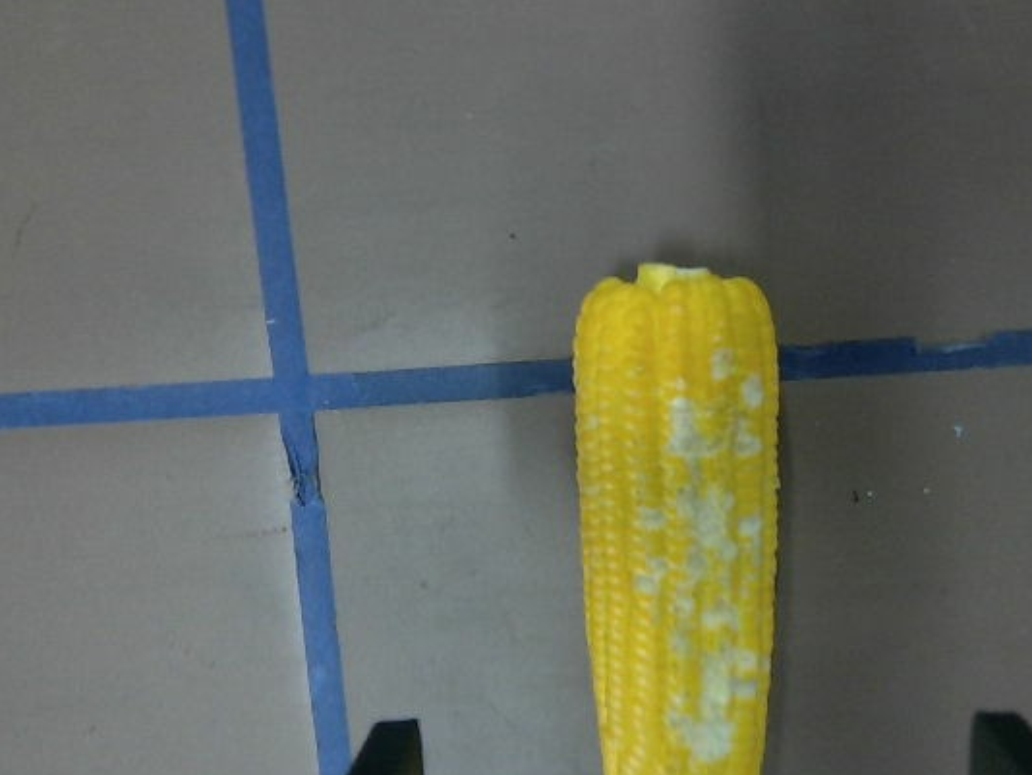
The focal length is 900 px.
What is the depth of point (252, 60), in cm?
23.7
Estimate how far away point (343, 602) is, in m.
0.26
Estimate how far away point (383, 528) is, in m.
0.26
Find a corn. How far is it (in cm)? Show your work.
Position in the image: (677, 350)
Edges: (584, 570), (774, 570)
Span in the image = 774 - 584 = 190 px
Actual span ≈ 4.7 cm
Distance from the camera = focal length × actual span / span in the image = 900 × 4.7 / 190 = 22.3 cm
